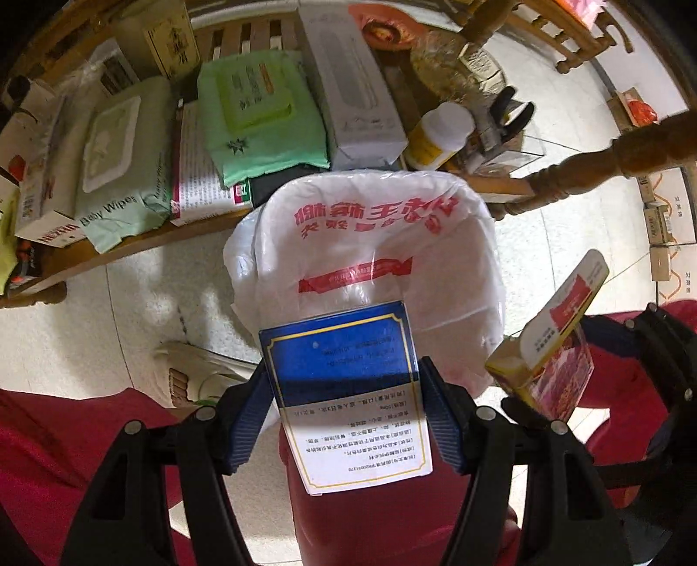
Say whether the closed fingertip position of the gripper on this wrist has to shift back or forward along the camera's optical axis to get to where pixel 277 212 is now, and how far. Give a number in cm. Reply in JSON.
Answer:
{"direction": "forward", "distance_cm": 8.1}

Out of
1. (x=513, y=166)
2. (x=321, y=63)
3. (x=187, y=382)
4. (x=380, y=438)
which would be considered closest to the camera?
(x=380, y=438)

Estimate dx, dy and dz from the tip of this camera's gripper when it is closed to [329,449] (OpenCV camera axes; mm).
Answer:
(-7, 32, -31)

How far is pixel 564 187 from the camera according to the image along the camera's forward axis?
0.864 feet

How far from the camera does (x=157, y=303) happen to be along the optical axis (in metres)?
0.382

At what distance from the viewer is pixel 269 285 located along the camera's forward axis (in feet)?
0.661

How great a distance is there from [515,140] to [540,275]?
1.425 feet

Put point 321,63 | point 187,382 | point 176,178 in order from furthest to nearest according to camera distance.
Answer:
1. point 187,382
2. point 176,178
3. point 321,63

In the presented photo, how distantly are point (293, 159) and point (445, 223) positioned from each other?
0.591 ft

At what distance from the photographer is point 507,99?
189mm

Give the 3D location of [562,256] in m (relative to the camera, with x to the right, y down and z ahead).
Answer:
(0.602, -0.101, 0.561)

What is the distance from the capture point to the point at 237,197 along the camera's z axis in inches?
8.85

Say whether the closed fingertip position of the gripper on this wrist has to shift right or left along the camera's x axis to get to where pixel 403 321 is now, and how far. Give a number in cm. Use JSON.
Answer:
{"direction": "right", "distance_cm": 2.3}

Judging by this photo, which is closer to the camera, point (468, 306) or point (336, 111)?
point (336, 111)

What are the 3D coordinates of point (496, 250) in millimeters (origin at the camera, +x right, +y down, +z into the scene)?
(150, -42, 235)

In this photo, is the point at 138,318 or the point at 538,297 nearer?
the point at 138,318

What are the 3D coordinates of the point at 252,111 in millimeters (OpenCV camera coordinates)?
(-81, -157, 182)

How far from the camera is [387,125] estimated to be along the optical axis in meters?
0.201

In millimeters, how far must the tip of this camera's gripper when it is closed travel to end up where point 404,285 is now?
283

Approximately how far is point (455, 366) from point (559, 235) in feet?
1.992

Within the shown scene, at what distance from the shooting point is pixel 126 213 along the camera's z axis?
0.172m

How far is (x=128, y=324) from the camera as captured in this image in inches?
14.53

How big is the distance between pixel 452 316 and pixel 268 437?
387 mm

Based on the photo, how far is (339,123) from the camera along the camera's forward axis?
193 millimetres

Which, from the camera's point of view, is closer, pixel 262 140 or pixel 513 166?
pixel 262 140

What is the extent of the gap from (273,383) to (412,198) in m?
0.222

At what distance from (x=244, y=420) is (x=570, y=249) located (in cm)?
86.9
